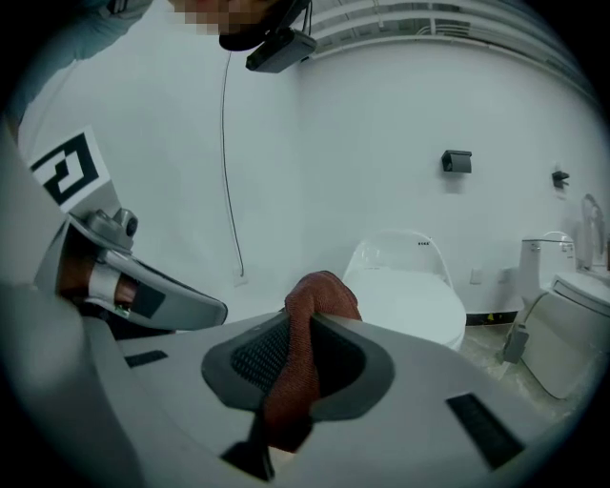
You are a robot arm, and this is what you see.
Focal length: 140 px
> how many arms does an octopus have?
An octopus has eight arms.
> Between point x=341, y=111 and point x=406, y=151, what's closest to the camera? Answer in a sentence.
When point x=341, y=111 and point x=406, y=151 are compared by distance to the camera, the closer is point x=406, y=151.
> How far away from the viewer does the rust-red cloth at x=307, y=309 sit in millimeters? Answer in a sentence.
From the viewpoint of this photo, the rust-red cloth at x=307, y=309 is 104 mm away.
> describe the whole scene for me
It's a white-walled bathroom-like space with a white toilet on the right and a white, smooth-shelled chair or seat near the middle. A grey gripper in the foreground has a reddish-brown fabric-like item at its center. A person wearing a cap with a device attached is partly visible at the top, with their face blurred.
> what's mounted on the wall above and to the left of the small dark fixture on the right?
a dark toilet paper holder
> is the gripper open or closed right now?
It looks closed, pinching the reddish-brown material.
